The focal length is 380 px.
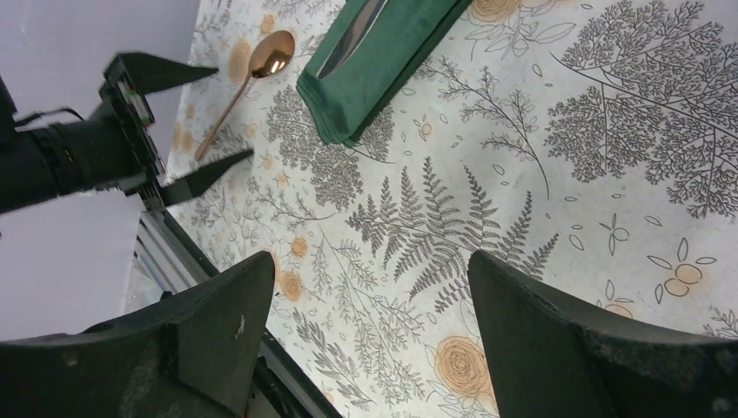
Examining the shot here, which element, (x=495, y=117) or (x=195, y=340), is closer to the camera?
(x=195, y=340)

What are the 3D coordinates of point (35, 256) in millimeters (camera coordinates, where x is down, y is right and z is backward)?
(58, -455, -501)

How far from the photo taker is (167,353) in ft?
0.241

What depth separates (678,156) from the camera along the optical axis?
174 mm

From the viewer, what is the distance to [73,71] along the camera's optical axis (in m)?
0.438

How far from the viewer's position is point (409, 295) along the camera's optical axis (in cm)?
27.0

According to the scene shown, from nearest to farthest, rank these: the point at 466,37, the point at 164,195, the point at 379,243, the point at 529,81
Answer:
the point at 529,81 < the point at 466,37 < the point at 379,243 < the point at 164,195

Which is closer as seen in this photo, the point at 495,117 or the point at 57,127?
the point at 495,117

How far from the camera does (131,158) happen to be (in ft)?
1.065

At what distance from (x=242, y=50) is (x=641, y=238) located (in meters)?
0.389

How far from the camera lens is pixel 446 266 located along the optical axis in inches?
9.86

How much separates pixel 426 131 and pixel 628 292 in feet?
0.493

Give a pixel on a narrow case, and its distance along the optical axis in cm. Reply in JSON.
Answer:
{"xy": [383, 61], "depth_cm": 26.1}

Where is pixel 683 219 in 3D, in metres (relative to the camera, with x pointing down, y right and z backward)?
(0.003, 0.145, -0.173)

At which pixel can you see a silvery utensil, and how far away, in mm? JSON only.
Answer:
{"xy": [358, 34], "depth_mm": 280}

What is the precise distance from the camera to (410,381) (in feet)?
0.887

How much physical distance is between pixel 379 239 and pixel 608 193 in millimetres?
153

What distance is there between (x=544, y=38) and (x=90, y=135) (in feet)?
1.118

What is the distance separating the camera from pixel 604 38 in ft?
0.627
